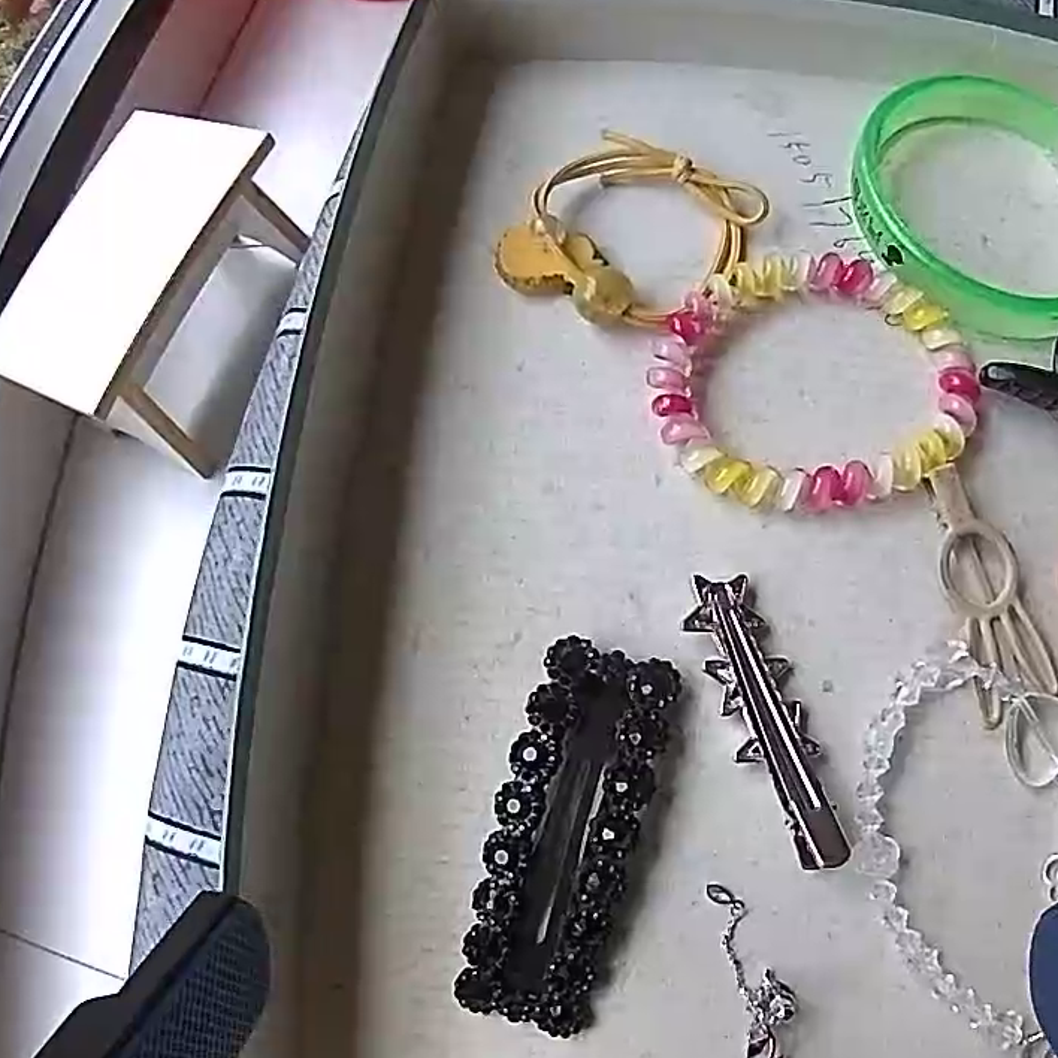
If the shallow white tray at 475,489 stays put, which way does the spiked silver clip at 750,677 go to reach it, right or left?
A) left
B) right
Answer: A)
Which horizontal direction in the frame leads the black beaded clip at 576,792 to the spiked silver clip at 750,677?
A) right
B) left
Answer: A)
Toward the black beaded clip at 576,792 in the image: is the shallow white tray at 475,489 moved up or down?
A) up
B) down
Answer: B)
